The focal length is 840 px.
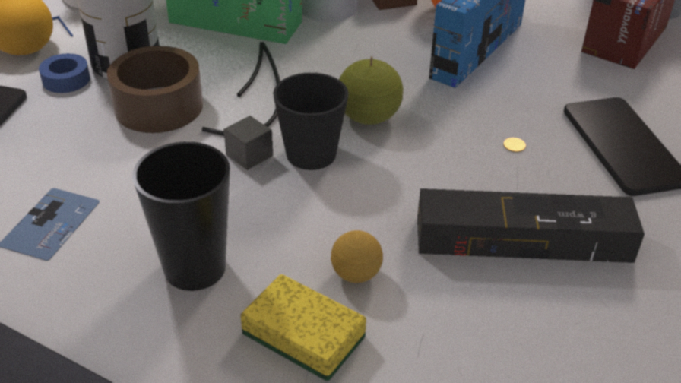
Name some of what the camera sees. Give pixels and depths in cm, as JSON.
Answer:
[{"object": "cube", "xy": [248, 142], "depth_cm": 82.6}, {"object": "box", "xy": [528, 226], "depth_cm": 73.6}]

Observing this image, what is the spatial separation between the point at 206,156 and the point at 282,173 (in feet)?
0.503

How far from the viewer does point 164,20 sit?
3.506 ft

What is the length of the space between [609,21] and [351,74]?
33.1cm

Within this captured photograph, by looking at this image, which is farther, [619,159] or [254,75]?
[254,75]

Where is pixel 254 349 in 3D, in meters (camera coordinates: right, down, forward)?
(-0.068, 0.127, 0.676)

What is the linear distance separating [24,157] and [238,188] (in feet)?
0.737

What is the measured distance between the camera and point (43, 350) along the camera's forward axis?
65.7 cm

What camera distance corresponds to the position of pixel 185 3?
1.036 metres

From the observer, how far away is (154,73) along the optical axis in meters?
0.942

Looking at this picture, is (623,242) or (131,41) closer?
(623,242)

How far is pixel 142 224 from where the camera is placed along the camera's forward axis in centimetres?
78.4

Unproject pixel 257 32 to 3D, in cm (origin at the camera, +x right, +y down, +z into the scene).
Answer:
(-10.2, -19.4, 103.0)

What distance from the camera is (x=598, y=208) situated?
75.5 centimetres

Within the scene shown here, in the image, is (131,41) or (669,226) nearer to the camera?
(669,226)

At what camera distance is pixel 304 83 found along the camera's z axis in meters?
0.848

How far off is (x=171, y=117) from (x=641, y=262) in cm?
48.6

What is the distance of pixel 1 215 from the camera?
2.593 feet
